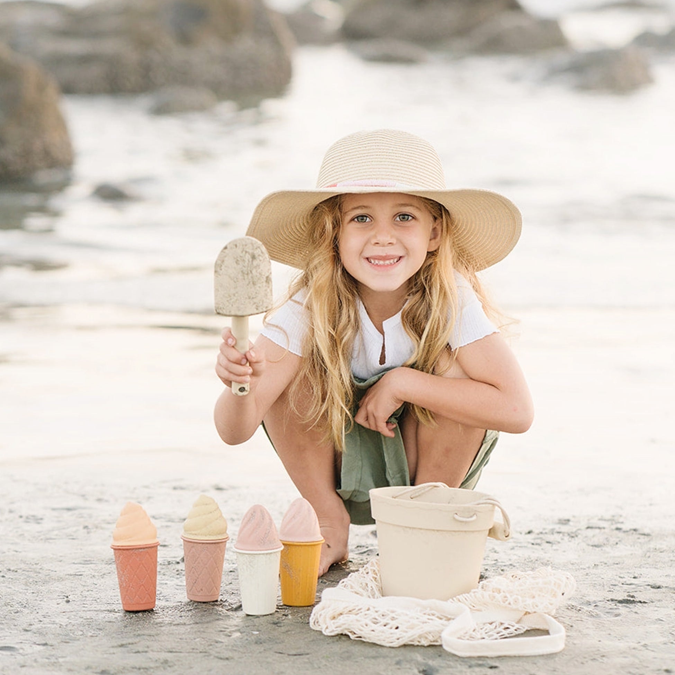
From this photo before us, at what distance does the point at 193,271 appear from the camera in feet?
24.4

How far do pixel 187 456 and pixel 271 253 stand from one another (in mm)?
935

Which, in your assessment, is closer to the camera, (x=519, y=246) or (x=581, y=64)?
(x=519, y=246)

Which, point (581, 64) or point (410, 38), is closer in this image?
point (581, 64)

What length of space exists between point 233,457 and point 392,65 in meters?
21.8

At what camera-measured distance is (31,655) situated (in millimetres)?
2113

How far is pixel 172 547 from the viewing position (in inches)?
114

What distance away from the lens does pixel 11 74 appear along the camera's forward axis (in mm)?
11845

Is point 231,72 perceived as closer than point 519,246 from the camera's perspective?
No

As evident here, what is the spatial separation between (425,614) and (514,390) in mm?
654

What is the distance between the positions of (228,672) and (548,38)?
2481 centimetres

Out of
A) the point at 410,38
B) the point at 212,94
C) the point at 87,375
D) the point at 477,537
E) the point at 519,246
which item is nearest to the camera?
the point at 477,537

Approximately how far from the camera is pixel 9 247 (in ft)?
27.0

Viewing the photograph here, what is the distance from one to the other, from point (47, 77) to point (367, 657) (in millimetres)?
11118

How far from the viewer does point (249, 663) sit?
2080mm

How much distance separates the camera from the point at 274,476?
11.7 ft

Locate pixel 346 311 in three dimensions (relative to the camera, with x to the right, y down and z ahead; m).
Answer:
(0.02, -0.07, 2.88)

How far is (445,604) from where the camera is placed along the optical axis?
7.48 feet

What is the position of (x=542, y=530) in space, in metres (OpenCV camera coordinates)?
(0.56, 0.52, 3.06)

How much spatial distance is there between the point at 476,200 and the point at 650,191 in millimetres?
9263

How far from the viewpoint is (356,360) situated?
289cm

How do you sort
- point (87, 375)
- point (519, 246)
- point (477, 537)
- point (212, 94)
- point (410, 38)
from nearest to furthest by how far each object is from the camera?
point (477, 537), point (87, 375), point (519, 246), point (212, 94), point (410, 38)

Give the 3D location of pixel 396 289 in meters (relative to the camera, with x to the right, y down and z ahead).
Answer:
(0.15, -0.13, 2.92)
